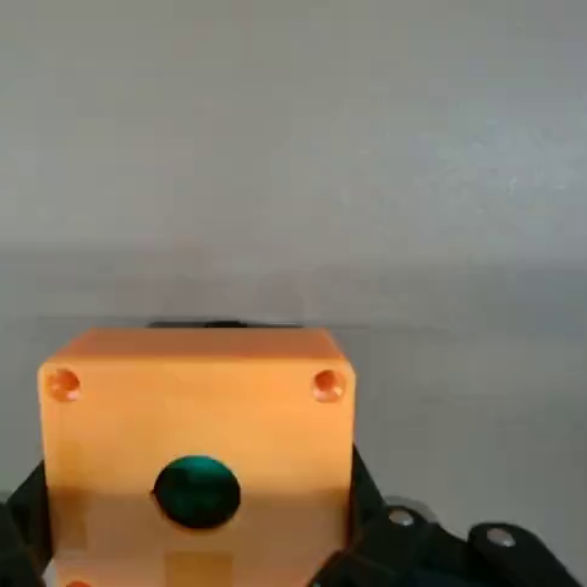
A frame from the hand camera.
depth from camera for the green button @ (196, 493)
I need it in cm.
12.1 cm

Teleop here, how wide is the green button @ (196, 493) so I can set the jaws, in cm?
2.1 cm

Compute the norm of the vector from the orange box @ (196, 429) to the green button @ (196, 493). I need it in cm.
1.9 cm

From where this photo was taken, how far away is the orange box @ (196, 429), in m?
0.115 m

